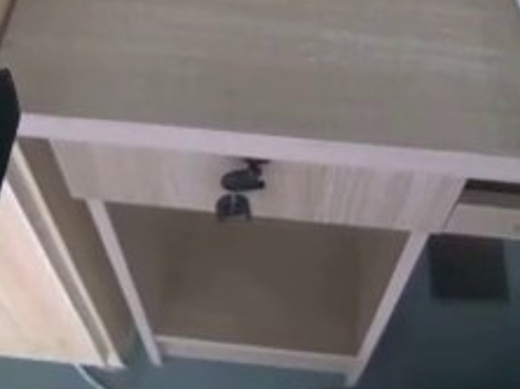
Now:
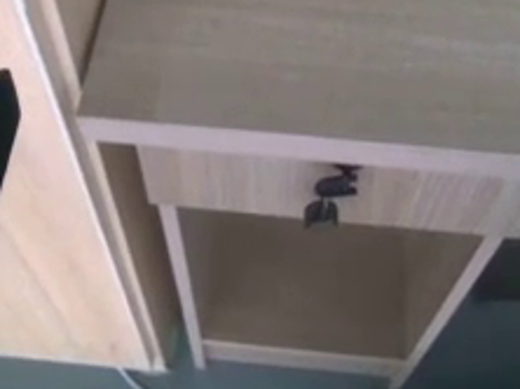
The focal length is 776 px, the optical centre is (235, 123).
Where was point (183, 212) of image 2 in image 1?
[111, 206]
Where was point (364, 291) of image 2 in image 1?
[317, 288]
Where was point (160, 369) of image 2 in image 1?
[115, 365]
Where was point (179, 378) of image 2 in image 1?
[135, 374]
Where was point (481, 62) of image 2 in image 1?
[387, 56]
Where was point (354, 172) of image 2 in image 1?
[261, 166]
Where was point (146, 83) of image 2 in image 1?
[51, 76]
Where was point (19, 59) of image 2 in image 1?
out of view
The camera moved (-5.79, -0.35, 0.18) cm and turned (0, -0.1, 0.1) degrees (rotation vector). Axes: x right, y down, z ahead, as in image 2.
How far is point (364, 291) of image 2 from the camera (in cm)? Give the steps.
In image 1: (317, 288)
Lens distortion: small
Corrected for the turn = (317, 288) rotated by (0, 0.1, -0.1) degrees = (319, 288)
Disparity in x = 319 - 364 = -45 px
Pixels from centre = 319 - 235 = 84 px
Depth = (focal length * move right - pixels from centre * move ahead) / disparity = (776 * (-5.79) - 84 * 0.18) / (-45) = (-4493.04 - 15.12) / (-45) = -4508.16 / (-45) = 100.2 cm
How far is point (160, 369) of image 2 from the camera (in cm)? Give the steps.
In image 1: (115, 365)
Lens distortion: small
Corrected for the turn = (115, 365) rotated by (0, 0.1, -0.1) degrees = (117, 365)
Disparity in x = 117 - 160 = -43 px
Pixels from centre = 117 - 235 = -118 px
Depth = (focal length * move right - pixels from centre * move ahead) / disparity = (776 * (-5.79) - (-118) * 0.18) / (-43) = (-4493.04 - (-21.24)) / (-43) = -4471.8 / (-43) = 104.0 cm
